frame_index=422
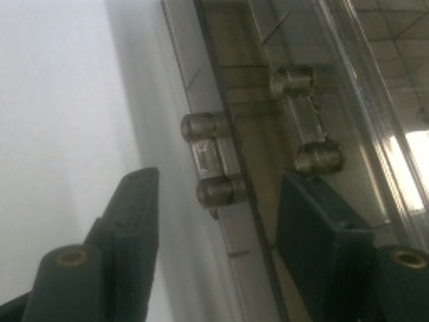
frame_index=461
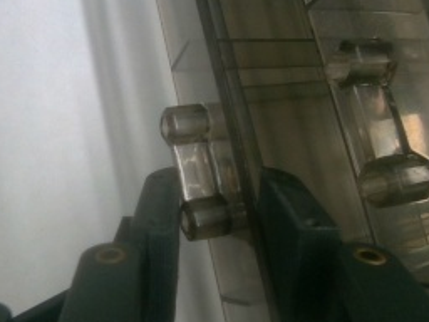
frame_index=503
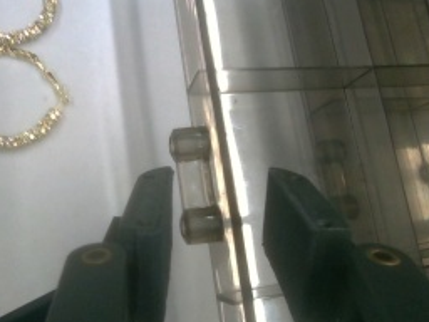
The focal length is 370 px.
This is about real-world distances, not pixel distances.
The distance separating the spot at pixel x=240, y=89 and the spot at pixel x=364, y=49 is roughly six centimetres.
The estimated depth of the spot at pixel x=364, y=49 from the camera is fifteen centimetres.
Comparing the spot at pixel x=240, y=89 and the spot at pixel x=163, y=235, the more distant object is the spot at pixel x=240, y=89.
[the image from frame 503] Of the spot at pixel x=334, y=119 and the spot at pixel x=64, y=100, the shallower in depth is the spot at pixel x=64, y=100.
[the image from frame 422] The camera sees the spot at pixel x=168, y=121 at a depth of nineteen centimetres.
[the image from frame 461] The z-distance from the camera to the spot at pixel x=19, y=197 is twelve centimetres.
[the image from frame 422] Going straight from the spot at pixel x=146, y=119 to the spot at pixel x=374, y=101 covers twelve centimetres.
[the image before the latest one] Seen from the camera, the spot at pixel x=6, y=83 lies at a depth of thirteen centimetres.
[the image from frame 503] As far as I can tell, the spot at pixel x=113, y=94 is sixteen centimetres from the camera.
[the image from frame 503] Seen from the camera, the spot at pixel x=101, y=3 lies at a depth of sixteen centimetres.
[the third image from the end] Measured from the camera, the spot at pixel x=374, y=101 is ten centimetres away.
